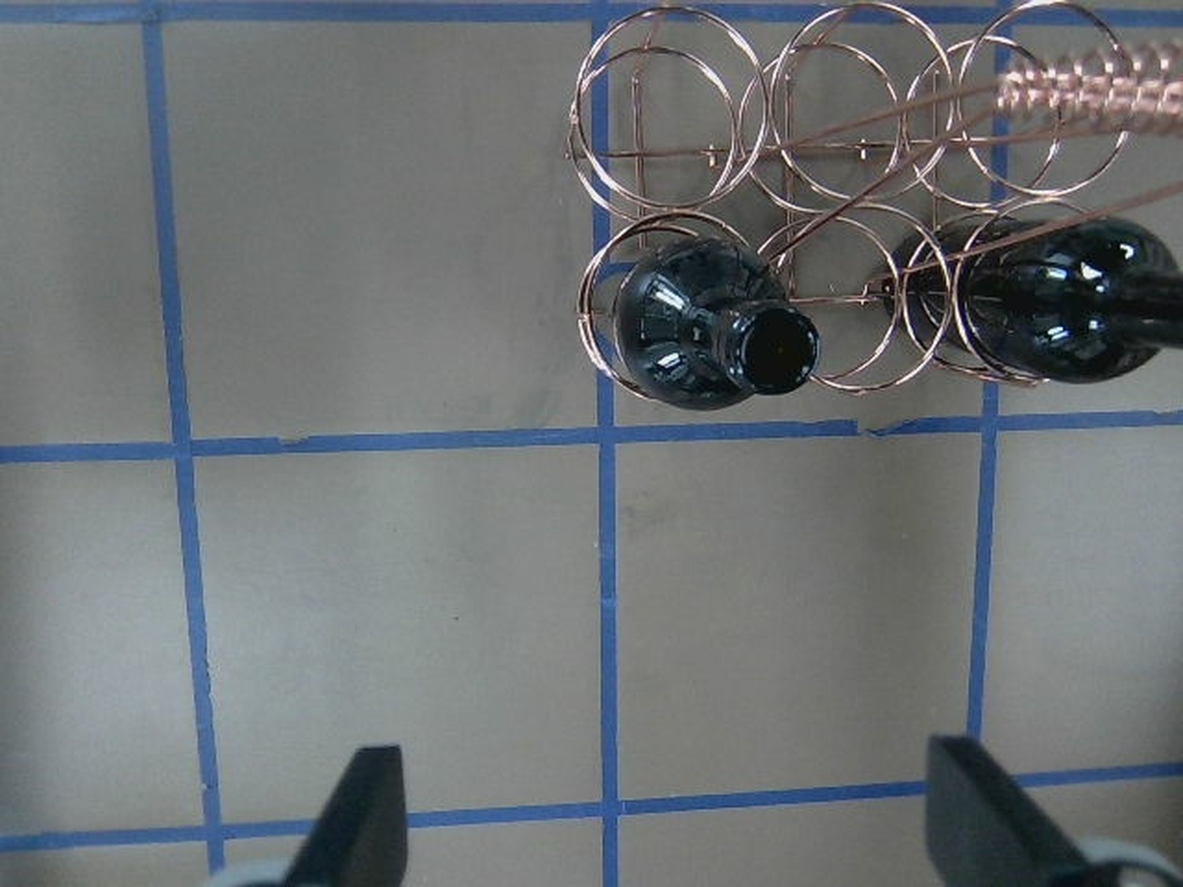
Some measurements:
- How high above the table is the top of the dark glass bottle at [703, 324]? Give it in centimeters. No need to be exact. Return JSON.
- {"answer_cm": 25}
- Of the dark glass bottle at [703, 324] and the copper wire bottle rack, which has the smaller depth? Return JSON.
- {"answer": "dark glass bottle"}
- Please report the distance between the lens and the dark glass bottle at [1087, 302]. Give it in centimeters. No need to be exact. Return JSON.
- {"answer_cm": 34}
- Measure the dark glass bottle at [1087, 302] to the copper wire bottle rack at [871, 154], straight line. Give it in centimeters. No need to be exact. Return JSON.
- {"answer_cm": 19}
